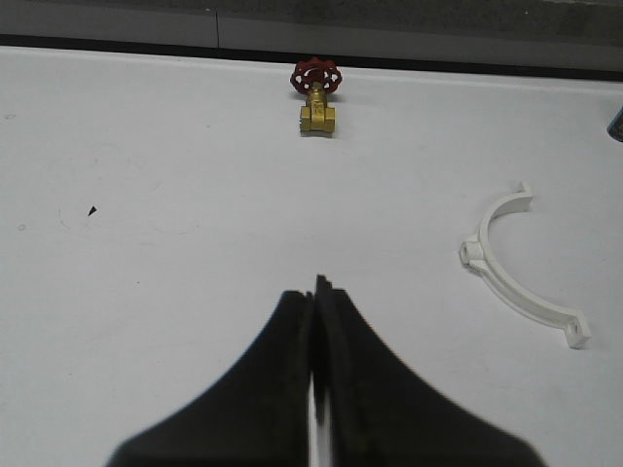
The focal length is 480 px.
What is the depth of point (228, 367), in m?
0.325
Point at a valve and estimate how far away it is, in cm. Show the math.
Pixel: (316, 78)
Opposite edges: (312, 130), (317, 58)
Size in the image = √((317 − 312)² + (130 − 58)²) = 72 px
Real size ≈ 7.4 cm
Distance = focal length × real size ÷ size in the image = 480 × 7.4 ÷ 72 = 49.3 cm
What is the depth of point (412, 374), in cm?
8.0
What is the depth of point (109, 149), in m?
0.438
